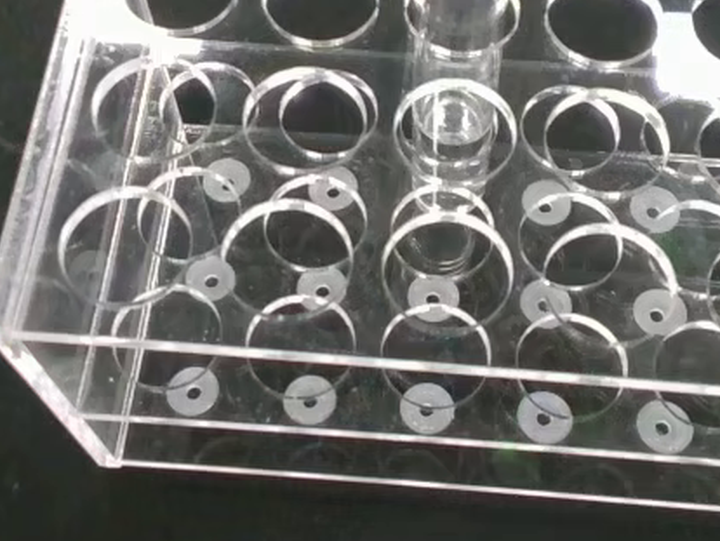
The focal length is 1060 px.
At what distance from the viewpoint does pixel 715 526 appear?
0.211m

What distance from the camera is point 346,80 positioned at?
17.7cm

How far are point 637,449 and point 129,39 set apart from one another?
12.6cm

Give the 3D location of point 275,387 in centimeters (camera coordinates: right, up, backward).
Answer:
(-1.7, -2.4, -21.8)

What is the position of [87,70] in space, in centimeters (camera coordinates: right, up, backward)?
(-4.4, 3.2, -17.1)

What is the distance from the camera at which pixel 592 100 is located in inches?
6.94

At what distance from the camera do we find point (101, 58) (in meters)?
0.173

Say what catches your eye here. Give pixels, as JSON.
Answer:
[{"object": "clear acrylic rack", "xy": [61, 334]}]

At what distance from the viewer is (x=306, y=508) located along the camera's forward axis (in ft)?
0.698

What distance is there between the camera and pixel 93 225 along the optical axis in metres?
0.171

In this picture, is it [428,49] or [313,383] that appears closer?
[428,49]

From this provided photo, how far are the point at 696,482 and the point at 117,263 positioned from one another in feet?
0.398

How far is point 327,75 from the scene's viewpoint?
0.177 meters

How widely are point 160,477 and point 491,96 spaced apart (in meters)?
0.102

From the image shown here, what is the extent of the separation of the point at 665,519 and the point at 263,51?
0.120 m

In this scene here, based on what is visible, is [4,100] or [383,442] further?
[4,100]

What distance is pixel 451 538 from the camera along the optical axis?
21.0 cm

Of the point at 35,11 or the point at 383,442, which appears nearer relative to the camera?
the point at 383,442
